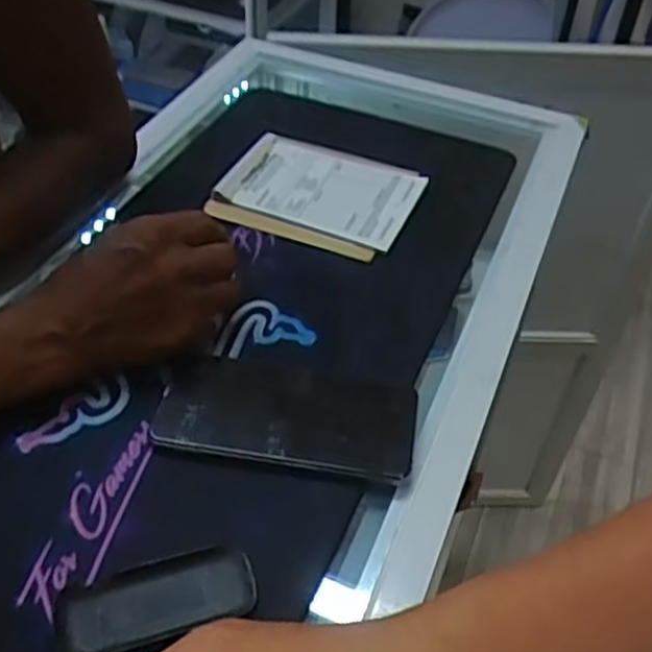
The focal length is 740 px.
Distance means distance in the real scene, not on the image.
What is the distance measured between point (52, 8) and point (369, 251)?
30.3cm

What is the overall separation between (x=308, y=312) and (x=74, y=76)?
0.854ft

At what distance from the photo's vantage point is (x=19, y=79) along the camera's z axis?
57.6 cm

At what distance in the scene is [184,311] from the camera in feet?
1.66

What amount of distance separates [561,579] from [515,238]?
371 millimetres

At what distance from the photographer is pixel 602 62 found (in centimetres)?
102.4

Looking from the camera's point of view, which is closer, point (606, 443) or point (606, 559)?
point (606, 559)

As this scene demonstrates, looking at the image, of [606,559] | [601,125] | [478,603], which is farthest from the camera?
[601,125]

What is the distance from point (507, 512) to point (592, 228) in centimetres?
74.8

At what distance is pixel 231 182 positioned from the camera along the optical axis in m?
0.69

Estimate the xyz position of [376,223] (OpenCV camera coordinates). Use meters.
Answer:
(0.044, -0.090, 0.650)

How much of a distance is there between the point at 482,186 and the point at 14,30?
0.42 metres

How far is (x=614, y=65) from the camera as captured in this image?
1.02 m

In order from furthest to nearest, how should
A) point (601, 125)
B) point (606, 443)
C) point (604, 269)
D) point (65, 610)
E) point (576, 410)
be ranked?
point (606, 443) → point (576, 410) → point (604, 269) → point (601, 125) → point (65, 610)

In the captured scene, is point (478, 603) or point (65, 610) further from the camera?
point (65, 610)

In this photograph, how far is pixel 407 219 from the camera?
658 millimetres

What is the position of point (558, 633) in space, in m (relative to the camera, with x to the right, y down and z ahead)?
(0.100, 0.132, 0.317)

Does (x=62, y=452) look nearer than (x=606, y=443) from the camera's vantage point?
Yes

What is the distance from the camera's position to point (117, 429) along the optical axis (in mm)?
495

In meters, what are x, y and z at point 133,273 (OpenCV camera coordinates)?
(-0.127, -0.034, 0.493)

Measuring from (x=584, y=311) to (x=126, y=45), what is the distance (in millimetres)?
1409

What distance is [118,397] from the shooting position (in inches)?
20.14

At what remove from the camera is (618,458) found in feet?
5.78
